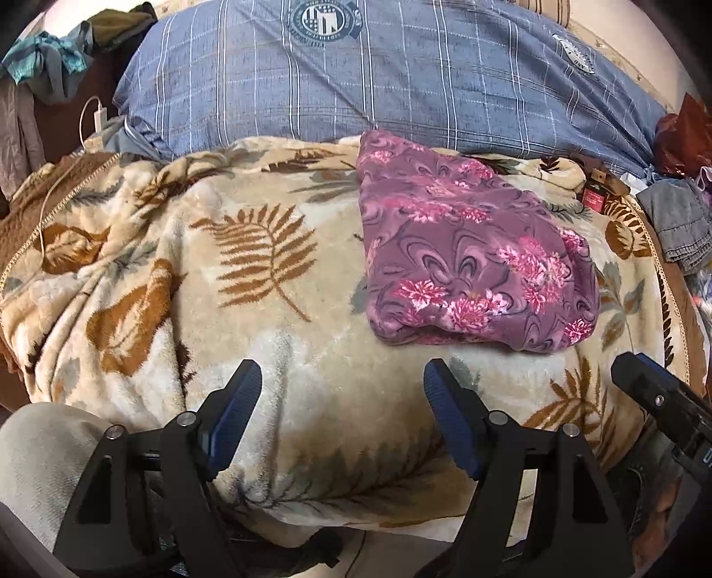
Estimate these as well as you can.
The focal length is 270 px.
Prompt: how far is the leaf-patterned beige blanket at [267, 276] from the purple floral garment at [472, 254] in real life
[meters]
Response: roughly 0.169 m

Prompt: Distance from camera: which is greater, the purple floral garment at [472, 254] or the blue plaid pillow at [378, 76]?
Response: the blue plaid pillow

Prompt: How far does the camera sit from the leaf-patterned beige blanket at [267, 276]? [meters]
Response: roughly 0.238 m

